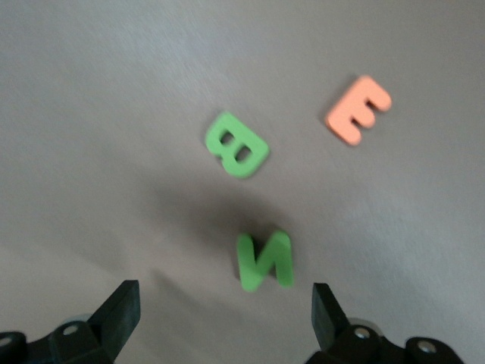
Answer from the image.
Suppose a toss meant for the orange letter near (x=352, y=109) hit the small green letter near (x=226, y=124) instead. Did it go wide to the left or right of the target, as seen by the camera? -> left
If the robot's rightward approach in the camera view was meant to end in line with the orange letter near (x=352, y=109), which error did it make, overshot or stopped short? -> stopped short
